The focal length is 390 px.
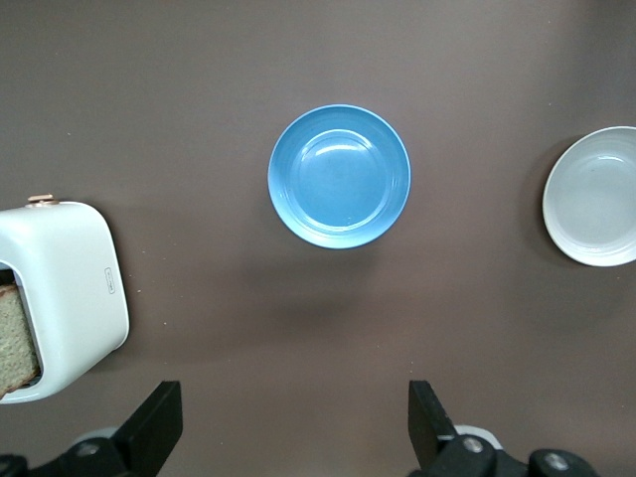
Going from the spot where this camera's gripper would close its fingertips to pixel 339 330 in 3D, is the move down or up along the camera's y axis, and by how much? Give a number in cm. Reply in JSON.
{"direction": "down", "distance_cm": 7.5}

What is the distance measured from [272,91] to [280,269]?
0.257m

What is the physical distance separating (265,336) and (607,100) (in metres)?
0.604

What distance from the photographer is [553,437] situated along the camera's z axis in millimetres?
635

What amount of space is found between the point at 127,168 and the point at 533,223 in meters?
0.603

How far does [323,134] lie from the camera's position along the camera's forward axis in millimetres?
542

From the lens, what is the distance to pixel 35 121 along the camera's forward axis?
0.548 metres

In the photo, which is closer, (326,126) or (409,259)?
(326,126)

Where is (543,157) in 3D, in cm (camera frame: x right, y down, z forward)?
(32.0, -12.3, 55.2)

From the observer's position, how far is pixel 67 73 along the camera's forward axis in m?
0.536

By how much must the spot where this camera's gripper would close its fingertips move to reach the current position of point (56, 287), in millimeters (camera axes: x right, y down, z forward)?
(-298, -10, 279)

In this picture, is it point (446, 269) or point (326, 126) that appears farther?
point (446, 269)

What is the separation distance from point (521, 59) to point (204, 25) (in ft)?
1.443

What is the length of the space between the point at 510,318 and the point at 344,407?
0.300 meters

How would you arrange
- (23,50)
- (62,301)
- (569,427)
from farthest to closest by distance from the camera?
(569,427) → (23,50) → (62,301)

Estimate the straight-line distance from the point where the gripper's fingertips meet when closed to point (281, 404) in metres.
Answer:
0.508

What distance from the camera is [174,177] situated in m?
0.561

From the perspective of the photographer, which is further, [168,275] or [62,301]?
[168,275]

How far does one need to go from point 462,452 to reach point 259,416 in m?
0.595

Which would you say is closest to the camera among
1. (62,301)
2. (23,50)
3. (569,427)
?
(62,301)

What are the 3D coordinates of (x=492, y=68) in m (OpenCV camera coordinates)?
(0.238, -0.243, 0.531)

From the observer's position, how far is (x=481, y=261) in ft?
1.906

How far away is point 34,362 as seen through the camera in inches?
17.44

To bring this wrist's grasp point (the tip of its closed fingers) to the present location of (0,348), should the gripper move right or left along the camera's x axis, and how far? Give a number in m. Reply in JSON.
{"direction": "left", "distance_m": 0.330}

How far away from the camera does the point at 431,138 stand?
549 mm

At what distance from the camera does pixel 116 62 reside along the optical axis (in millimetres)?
533

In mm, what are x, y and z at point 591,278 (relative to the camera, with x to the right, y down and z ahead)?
(414, 55, 584)
